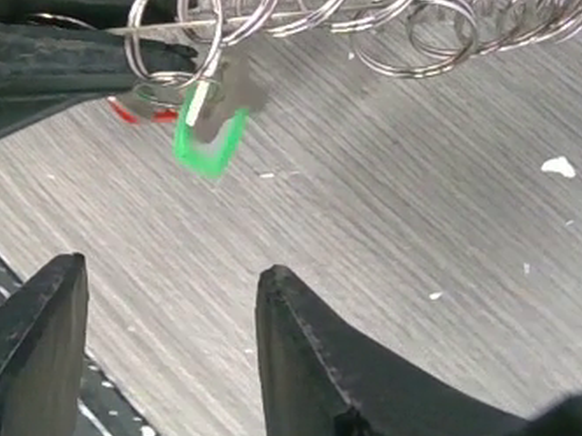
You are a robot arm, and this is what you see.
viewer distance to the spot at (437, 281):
29.2 centimeters.
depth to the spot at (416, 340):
29.7 centimeters.
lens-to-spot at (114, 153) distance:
31.9 centimeters.
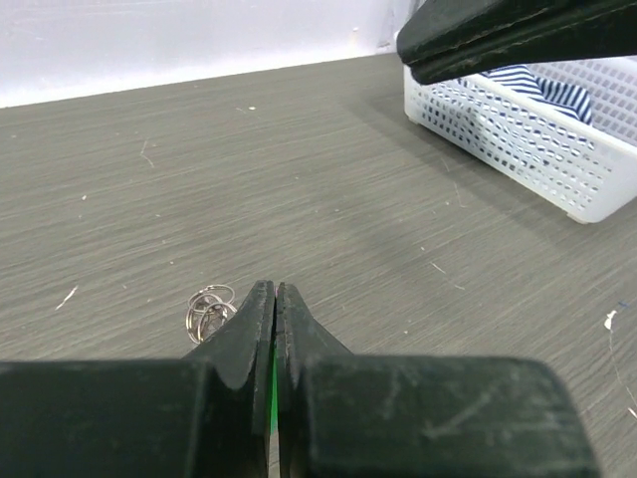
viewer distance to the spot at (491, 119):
50.0 centimeters.
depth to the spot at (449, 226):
44.9 centimeters.
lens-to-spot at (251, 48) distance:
67.0 centimeters.
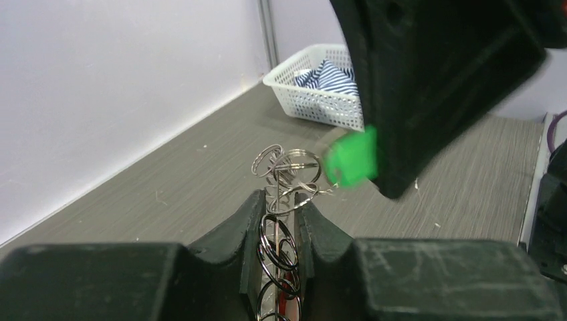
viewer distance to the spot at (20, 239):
52.4 centimeters.
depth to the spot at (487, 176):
48.9 centimeters.
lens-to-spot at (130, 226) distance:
51.2 centimeters.
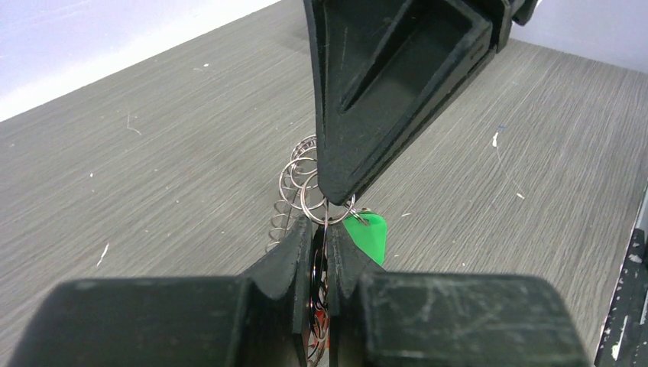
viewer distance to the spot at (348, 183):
12.7 centimeters.
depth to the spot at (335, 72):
12.1 centimeters.
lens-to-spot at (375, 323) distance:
3.1 centimeters.
